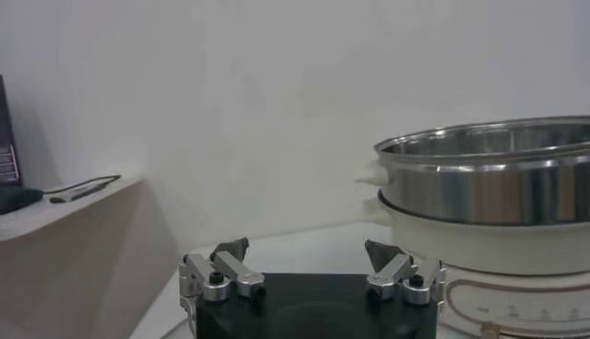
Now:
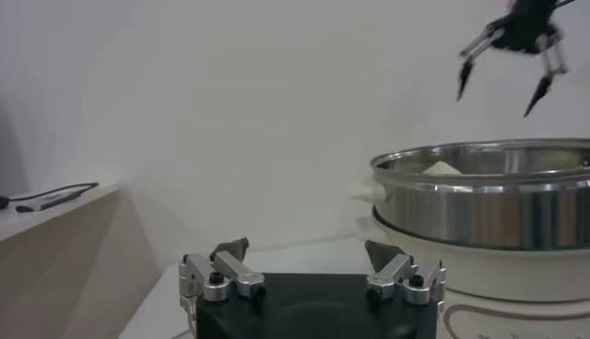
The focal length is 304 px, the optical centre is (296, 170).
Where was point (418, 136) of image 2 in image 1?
[427, 119]
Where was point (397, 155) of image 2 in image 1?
[403, 139]
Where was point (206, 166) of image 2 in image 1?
[220, 155]
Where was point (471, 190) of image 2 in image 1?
[472, 169]
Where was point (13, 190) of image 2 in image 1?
[46, 183]
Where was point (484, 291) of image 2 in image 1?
[486, 266]
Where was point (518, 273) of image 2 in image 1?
[518, 248]
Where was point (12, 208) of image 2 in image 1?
[46, 200]
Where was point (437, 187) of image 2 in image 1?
[439, 168]
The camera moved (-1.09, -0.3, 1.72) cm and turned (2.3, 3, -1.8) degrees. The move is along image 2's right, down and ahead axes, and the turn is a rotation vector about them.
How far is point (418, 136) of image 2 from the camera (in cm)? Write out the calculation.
In image 1: (427, 119)
Lens distortion: small
Corrected for the turn = (427, 119) rotated by (-2.3, -3, 1.8) degrees = (409, 136)
Parallax in x = 409 − 418 = -9 px, too small to triangulate
Depth by eye ≈ 69.2 cm
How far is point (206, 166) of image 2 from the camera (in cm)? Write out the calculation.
In image 1: (220, 155)
Lens distortion: small
Corrected for the turn = (220, 155) rotated by (-2.3, -3, 1.8) degrees = (203, 164)
Parallax in x = 203 − 206 = -3 px, too small to triangulate
Depth by eye ≈ 68.0 cm
